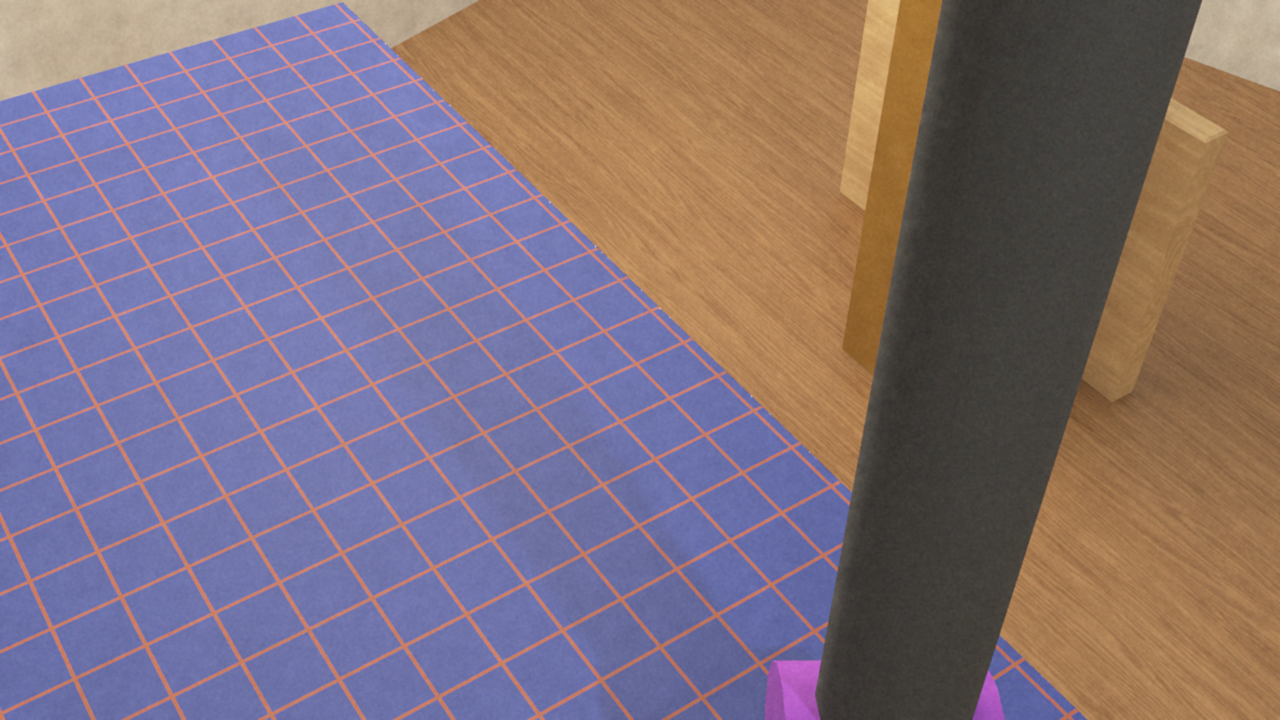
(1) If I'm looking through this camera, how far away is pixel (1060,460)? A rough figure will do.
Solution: Roughly 2184 mm
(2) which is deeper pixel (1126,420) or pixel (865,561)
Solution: Pixel (1126,420)
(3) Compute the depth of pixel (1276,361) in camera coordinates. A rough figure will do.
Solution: Roughly 2363 mm
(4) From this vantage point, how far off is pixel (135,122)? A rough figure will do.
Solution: Roughly 1197 mm
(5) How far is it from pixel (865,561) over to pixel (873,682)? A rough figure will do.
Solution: Roughly 61 mm
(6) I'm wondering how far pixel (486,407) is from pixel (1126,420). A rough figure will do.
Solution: Roughly 1570 mm
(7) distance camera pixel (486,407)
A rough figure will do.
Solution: Roughly 958 mm
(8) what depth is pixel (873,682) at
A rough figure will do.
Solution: Roughly 540 mm
